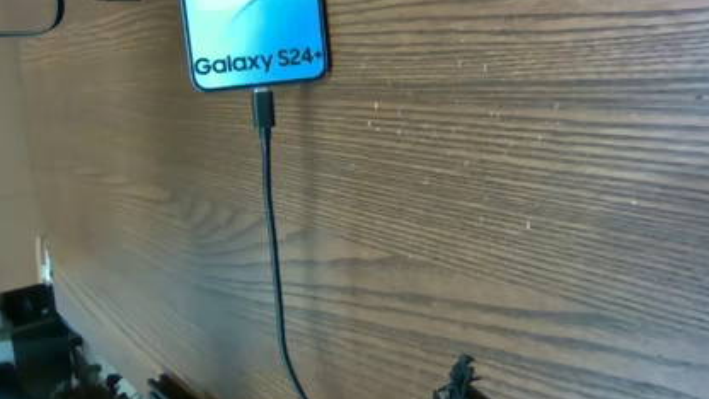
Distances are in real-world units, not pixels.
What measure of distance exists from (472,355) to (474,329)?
0.01 metres

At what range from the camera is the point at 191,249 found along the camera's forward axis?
46.9 centimetres

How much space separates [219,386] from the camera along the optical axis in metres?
0.48

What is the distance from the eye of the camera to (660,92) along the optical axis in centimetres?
20.4

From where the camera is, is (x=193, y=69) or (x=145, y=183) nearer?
(x=193, y=69)

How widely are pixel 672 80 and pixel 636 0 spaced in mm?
30

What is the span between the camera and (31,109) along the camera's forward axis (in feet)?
2.48

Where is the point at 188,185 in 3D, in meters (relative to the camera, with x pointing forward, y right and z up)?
(0.454, -0.141, 0.012)

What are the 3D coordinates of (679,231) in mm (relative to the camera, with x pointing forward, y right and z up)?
(207, 112, -11)

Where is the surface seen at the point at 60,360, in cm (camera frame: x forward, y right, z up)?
(324.1, -184.1, -101.2)

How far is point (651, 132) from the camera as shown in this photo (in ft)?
0.68

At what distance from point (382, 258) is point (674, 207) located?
0.470 ft

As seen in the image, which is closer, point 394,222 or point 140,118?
point 394,222

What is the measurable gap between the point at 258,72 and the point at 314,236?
106mm

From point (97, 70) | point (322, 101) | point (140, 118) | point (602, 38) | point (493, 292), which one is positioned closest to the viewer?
point (602, 38)

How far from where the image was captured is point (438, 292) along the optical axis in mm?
286

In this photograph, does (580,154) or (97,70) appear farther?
(97,70)

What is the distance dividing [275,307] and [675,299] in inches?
9.92

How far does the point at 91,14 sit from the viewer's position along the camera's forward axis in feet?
1.78

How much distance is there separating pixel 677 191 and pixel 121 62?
1.530 ft

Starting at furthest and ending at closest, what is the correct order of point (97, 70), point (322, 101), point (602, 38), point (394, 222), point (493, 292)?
point (97, 70) > point (322, 101) > point (394, 222) > point (493, 292) > point (602, 38)

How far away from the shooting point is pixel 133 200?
54.2 centimetres

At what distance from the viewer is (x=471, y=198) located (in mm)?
264
